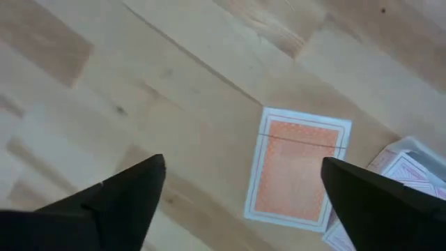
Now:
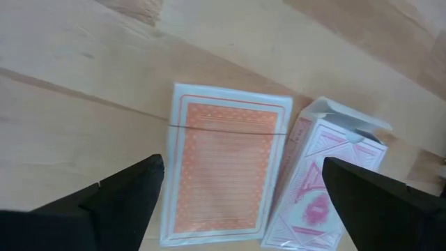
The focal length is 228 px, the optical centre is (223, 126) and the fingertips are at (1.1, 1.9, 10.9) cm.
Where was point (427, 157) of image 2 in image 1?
out of view
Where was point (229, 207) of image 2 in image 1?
[297, 199]
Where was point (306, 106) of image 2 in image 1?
[395, 141]
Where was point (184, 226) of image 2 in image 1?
[262, 206]
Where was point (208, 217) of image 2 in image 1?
[280, 203]
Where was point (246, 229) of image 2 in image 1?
[310, 221]
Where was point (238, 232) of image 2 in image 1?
[303, 222]
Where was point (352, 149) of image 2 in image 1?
[432, 190]
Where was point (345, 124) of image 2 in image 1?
[429, 166]
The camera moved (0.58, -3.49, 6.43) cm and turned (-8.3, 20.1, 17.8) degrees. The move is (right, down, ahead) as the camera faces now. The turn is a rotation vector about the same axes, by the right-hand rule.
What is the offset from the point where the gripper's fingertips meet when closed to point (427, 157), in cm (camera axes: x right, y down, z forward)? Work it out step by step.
Match in image 1: out of view, so can't triangulate
Estimated depth ≈ 20.6 cm
Right of the camera ≈ 18.7 cm
Down from the camera ≈ 2.8 cm
Offset = (right, down, depth) − fingertips = (18.7, 2.8, 20.6) − (1.1, 1.9, 10.9) = (17.6, 0.9, 9.7) cm
Between the fingers? no
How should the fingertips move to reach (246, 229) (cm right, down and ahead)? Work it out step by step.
Match in image 1: (310, 221)
Lens distortion: small
With the camera's turn undone = (310, 221) rotated by (8.3, -20.1, -17.8) degrees = (242, 163)
Disparity in y = 163 − 229 = -66 px
Pixels from centre = 163 − 126 = 37 px
Depth = (focal length × move down − pixels from centre × move ahead) ÷ disparity = (228 × (-3.49) − 37 × 6.43) ÷ (-66) = (-795.72 − 237.91) ÷ (-66) = -1033.63 ÷ (-66) = 15.7 cm
Right of the camera = (x − centre x) × depth ÷ focal length = (246 − 223) × 15.7 ÷ 228 = 1.6 cm
Down from the camera = (y − centre y) × depth ÷ focal length = (229 − 126) × 15.7 ÷ 228 = 7.1 cm
Offset = (right, down, depth) − fingertips = (1.6, 7.1, 15.7) − (1.1, 1.9, 10.9) = (0.5, 5.2, 4.8) cm
Between the fingers? no
